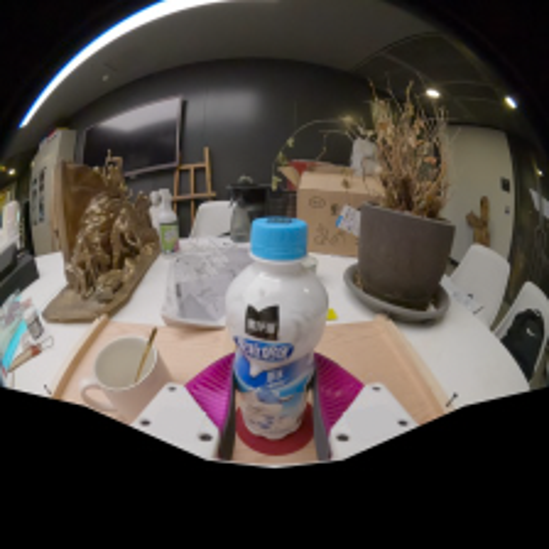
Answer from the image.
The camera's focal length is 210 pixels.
Give the pixel coordinates of the round red coaster. Not visible? Then just say "missing".
Answer:
x=275, y=444
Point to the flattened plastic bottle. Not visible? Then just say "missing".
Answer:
missing
Point to a white plastic bottle, then give the depth in metres. Not visible? Then just say "missing".
Answer:
x=275, y=332, 0.09 metres
Give the pixel coordinates of a tan mat. Not visible? Then just say "missing".
Answer:
x=368, y=363
Find the cardboard box. Give the pixel, then the depth in metres. Not visible? Then just say "missing".
Answer:
x=332, y=207, 0.65 metres
